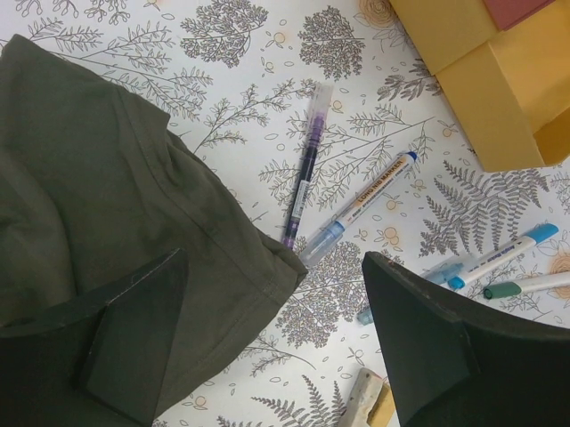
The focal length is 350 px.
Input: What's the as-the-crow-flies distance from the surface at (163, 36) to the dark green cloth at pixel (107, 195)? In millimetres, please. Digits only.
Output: 132
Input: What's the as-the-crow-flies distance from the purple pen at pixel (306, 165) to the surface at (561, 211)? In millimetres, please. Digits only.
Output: 268
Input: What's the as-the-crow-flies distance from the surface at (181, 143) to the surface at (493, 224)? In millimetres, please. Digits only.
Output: 287
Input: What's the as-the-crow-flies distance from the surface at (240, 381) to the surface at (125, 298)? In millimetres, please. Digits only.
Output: 207
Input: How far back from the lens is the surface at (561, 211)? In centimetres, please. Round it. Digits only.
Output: 34
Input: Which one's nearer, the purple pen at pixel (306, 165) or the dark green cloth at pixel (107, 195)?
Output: dark green cloth
